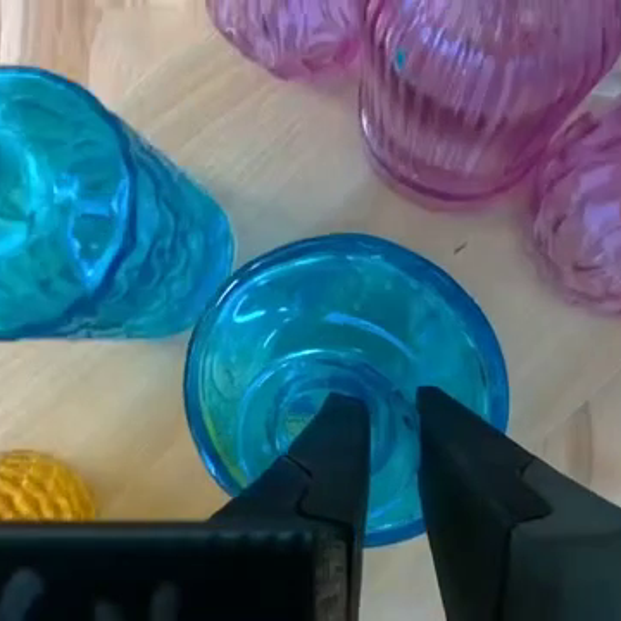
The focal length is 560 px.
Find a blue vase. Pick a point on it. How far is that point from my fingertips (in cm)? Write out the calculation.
Where the fingertips would meet: pixel (398, 412), depth: about 11.0 cm
Blue vase: pixel (45, 233), depth: about 11.3 cm
Forward = object depth - fingertip depth = 11.3 - 11.0 = 0.3 cm
Right of the fingertips: about -7.1 cm
Down from the fingertips: about -3.6 cm
Total distance = sqrt(forward^2 + right^2 + down^2) = sqrt(0.3^2 + (-7.1)^2 + (-3.6)^2) = 8.0 cm
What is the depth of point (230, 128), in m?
0.205
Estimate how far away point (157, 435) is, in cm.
20.2
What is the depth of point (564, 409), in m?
0.195
